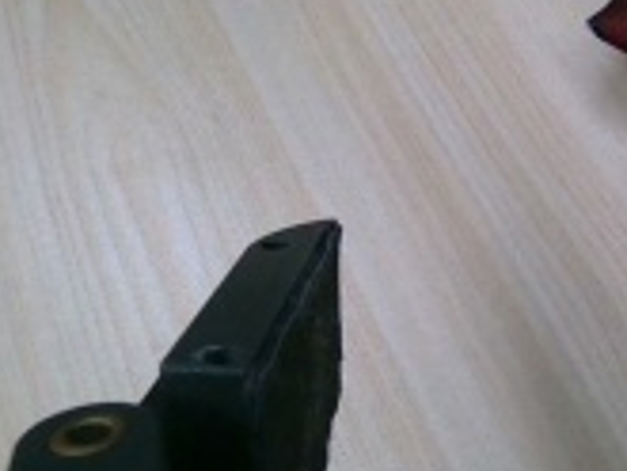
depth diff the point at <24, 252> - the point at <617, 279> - 50mm
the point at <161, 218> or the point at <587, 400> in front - The point at <587, 400>
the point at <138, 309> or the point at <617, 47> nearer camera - The point at <617, 47>
